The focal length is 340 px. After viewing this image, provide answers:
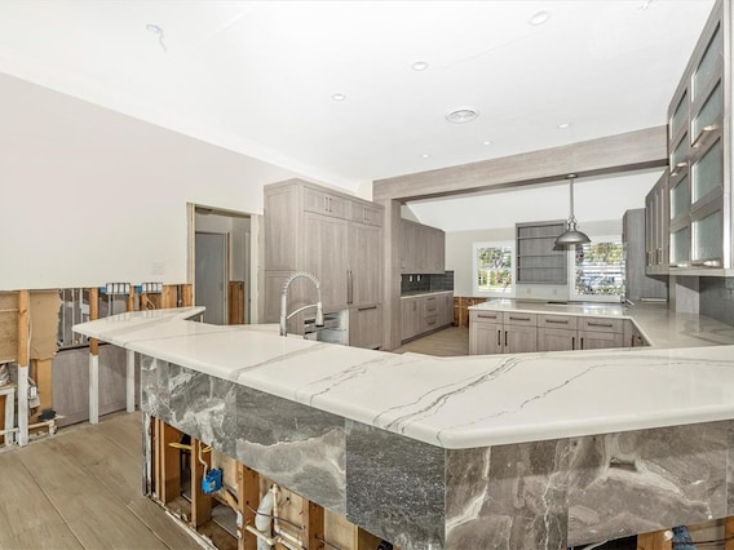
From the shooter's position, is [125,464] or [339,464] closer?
[339,464]

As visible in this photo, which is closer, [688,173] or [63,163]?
[688,173]

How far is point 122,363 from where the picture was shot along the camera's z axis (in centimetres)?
333

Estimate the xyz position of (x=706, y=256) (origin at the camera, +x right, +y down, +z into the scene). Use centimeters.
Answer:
(172, -9, 171)

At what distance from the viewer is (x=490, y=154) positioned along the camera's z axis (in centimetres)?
420

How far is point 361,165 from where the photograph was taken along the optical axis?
4.76m

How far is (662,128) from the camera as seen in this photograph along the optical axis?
336 centimetres

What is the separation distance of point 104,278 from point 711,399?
12.6 ft

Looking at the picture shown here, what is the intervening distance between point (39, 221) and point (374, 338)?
153 inches

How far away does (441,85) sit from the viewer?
2.71 meters

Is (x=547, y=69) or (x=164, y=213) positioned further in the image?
(x=164, y=213)

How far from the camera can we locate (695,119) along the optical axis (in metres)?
1.89

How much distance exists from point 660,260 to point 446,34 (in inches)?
100

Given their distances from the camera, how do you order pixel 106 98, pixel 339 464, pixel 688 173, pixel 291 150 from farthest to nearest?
pixel 291 150, pixel 106 98, pixel 688 173, pixel 339 464

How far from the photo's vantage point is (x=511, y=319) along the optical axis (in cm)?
411

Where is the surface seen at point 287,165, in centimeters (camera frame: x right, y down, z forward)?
(-106, -146, 458)

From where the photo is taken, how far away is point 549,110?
3.06m

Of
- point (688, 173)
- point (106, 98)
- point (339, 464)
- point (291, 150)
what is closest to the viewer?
point (339, 464)

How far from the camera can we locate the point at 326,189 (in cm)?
428

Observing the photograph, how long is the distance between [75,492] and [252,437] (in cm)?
177

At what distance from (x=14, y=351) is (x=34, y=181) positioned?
1.35 meters

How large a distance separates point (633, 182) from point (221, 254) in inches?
251

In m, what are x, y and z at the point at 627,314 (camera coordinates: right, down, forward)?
(2.68, 0.41, 3.48)
